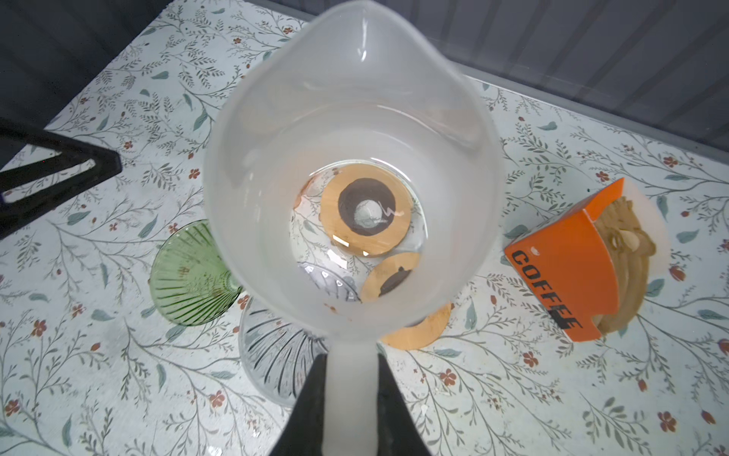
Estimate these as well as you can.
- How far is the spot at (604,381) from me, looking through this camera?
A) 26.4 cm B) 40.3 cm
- A) 26.4 cm
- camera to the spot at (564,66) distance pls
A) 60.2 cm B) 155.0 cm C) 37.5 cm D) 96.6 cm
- C) 37.5 cm
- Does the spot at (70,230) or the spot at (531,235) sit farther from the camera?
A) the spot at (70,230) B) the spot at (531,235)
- A) the spot at (70,230)
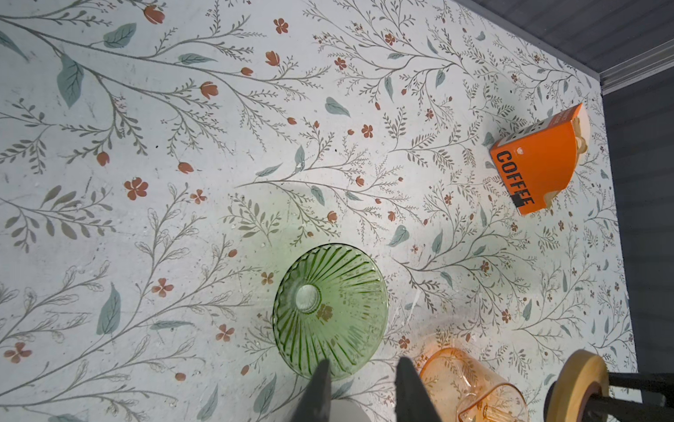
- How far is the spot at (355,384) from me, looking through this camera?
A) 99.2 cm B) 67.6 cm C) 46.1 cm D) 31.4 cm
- D) 31.4 cm
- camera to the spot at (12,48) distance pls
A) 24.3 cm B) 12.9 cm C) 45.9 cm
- A) 24.3 cm
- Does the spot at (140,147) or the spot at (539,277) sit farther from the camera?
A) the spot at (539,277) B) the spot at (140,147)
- A) the spot at (539,277)
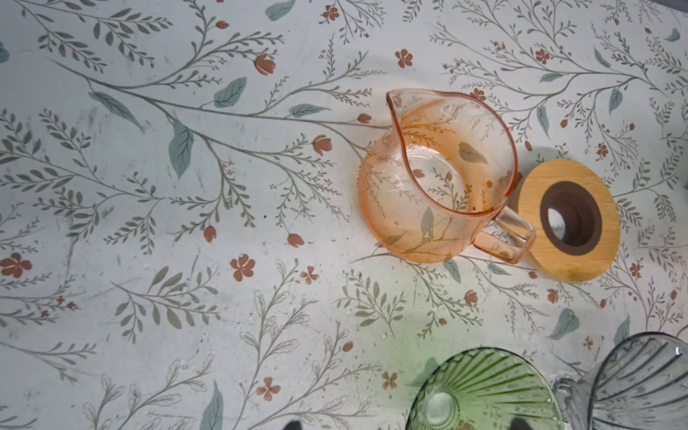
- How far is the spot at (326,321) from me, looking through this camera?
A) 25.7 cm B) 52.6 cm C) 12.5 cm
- A) 25.7 cm
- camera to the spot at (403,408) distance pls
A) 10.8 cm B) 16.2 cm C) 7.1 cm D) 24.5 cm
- D) 24.5 cm
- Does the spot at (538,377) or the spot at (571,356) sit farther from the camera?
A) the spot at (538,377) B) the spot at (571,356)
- B) the spot at (571,356)
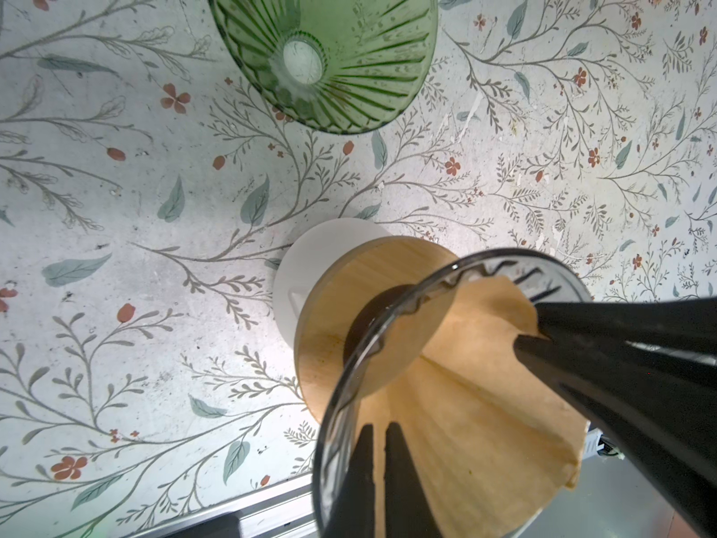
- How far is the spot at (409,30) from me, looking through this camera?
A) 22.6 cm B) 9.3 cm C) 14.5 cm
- C) 14.5 cm
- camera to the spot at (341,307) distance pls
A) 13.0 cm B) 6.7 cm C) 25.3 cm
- A) 13.0 cm
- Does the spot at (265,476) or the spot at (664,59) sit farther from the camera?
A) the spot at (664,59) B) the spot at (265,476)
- A) the spot at (664,59)
